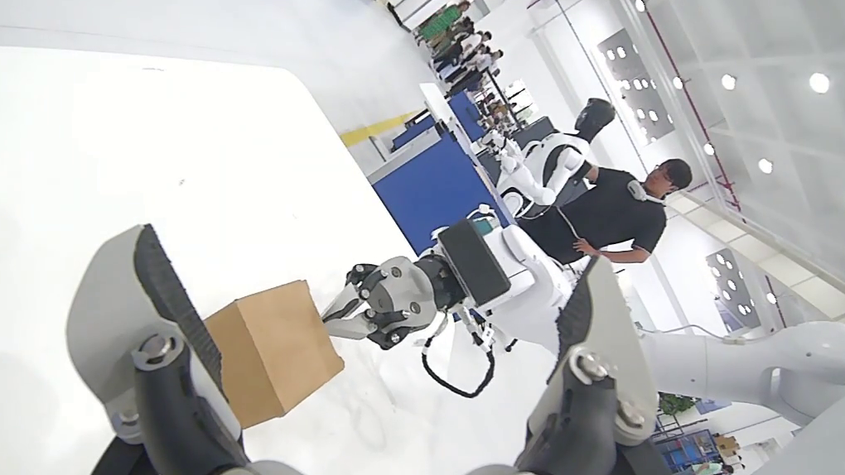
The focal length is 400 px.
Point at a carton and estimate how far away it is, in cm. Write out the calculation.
Pixel: (276, 347)
Endpoints: (246, 296), (297, 405)
Apparent span = sqrt((297 - 246)**2 + (405 - 296)**2) = 120 px
Real span ~ 8.3 cm
Depth = focal length * real span / apparent span = 400 * 8.3 / 120 = 27.7 cm
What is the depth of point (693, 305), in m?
5.865
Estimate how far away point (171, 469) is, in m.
0.061
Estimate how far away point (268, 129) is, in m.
0.567
